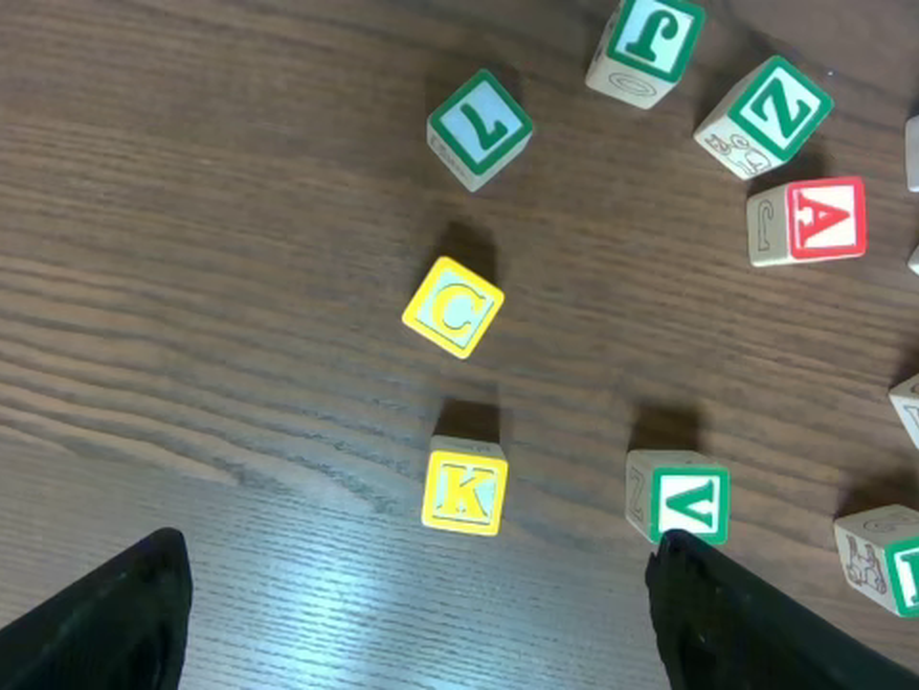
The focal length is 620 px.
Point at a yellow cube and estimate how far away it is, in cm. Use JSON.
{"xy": [458, 299], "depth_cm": 23.5}
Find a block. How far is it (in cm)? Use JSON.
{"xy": [757, 131], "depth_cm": 23.1}
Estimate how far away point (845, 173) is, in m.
0.260
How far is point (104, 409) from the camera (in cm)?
27.2
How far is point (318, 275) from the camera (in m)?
0.267
